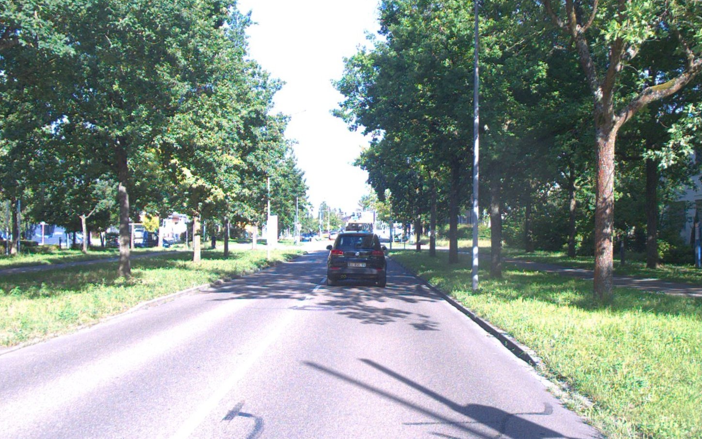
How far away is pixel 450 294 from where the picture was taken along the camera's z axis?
20570mm

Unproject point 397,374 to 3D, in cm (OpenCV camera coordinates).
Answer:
(53, 169, 891)

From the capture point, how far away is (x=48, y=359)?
10513 mm

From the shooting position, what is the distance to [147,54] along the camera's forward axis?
14.7m

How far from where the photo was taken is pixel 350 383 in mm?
8357

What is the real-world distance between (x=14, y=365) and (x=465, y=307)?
9619 millimetres

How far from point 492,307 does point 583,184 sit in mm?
40300

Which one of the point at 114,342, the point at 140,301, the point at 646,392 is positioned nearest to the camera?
the point at 646,392

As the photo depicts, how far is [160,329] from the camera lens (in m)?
13.8

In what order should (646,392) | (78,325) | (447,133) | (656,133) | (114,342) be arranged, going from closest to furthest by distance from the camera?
1. (646,392)
2. (114,342)
3. (78,325)
4. (447,133)
5. (656,133)

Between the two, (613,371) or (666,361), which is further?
(666,361)

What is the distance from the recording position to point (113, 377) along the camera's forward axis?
8.80 metres

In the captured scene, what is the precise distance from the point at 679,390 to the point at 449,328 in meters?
6.52

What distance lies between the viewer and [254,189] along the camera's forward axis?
139 ft

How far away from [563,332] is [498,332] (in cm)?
134

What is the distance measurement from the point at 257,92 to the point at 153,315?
2371cm

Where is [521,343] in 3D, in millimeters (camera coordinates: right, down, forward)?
(2436, 1689, 11063)

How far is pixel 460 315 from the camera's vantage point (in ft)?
53.3

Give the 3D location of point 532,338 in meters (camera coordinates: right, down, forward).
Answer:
(2.59, 1.62, 11.04)

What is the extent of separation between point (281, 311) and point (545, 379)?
851 cm

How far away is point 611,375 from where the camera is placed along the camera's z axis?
8.05m

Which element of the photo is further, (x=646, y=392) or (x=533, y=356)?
(x=533, y=356)
